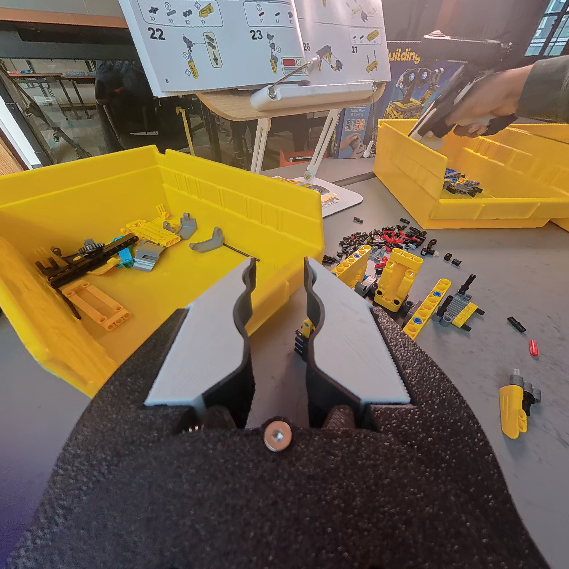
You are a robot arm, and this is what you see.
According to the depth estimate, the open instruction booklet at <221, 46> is two hundred twenty-eight millimetres from the camera.
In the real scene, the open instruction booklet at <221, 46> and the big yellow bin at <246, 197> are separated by one hundred thirty-six millimetres, point to point.
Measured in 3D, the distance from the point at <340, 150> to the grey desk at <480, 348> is five hundred eighty-three millimetres.
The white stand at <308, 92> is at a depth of two hundred eighty-one millimetres.
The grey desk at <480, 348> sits two hundred sixteen millimetres from the camera.
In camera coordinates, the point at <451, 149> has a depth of five hundred twenty-nine millimetres.
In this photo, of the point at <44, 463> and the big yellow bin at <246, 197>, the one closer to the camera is the point at <44, 463>.
